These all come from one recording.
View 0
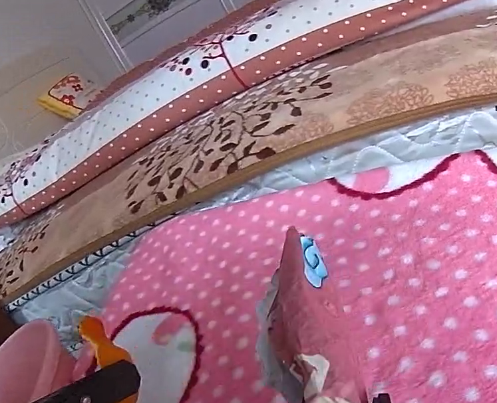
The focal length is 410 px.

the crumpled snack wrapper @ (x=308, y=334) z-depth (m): 0.110
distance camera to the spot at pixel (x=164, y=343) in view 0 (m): 0.287
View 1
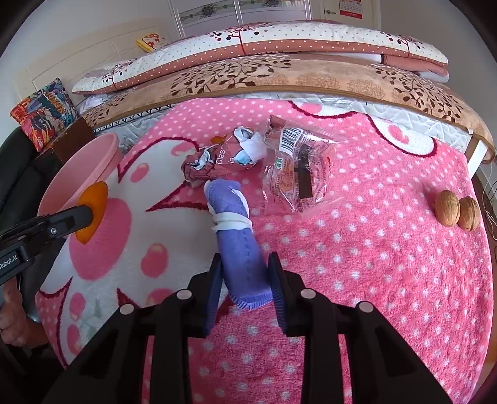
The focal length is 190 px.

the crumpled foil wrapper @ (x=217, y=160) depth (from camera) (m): 0.163
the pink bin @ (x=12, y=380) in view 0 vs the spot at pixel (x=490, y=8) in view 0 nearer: pink bin @ (x=12, y=380) in view 0
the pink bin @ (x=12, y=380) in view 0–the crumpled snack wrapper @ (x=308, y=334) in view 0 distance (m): 0.463
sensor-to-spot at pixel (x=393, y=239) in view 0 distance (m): 0.247
